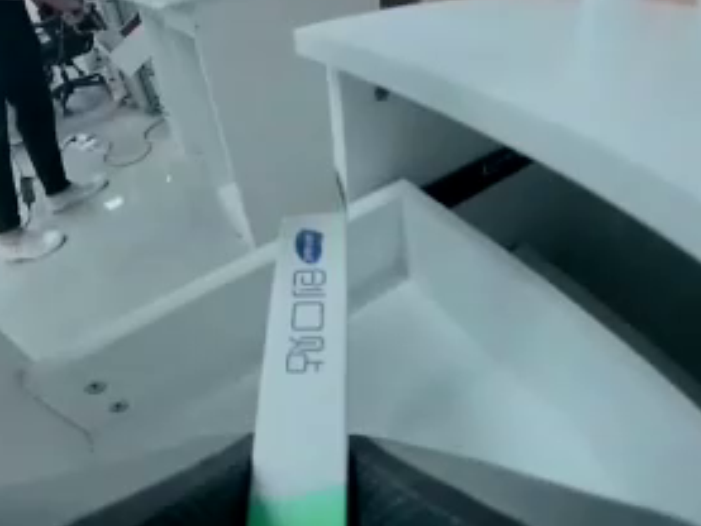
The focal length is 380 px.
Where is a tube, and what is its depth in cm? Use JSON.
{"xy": [302, 342], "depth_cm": 10.9}
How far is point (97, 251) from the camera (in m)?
1.288
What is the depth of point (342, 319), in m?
0.112
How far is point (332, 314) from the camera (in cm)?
11.3
